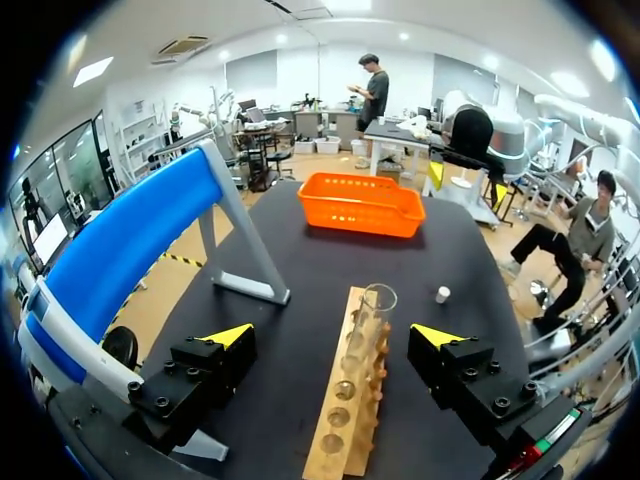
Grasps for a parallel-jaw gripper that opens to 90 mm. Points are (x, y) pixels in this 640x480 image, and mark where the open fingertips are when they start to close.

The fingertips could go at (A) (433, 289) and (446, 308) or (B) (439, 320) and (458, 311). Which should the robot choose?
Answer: A

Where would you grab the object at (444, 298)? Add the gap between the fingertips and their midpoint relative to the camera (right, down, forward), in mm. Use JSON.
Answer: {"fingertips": [[431, 292], [449, 303]], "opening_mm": 42, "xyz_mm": [206, 89, 352]}

